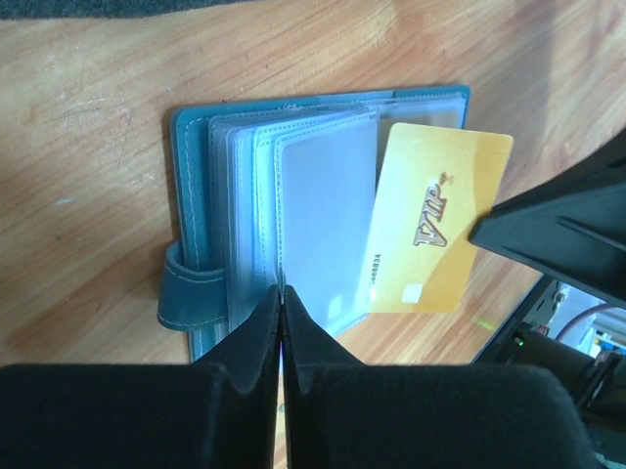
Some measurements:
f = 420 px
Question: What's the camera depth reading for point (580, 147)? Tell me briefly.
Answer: Approximately 377 mm.

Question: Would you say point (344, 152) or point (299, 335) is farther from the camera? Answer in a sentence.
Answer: Point (344, 152) is deeper.

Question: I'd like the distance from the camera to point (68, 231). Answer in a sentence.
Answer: It's about 109 mm away.

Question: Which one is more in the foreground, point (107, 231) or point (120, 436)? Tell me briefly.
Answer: Closer: point (120, 436)

